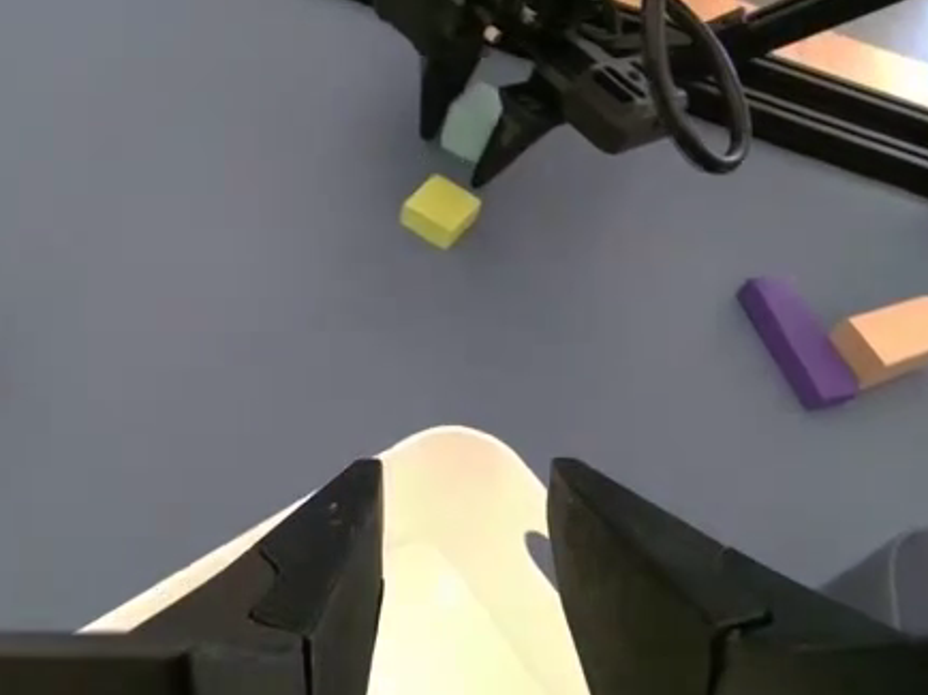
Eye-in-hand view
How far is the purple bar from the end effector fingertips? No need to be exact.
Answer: Roughly 303mm
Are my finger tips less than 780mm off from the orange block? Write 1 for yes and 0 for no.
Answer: 1
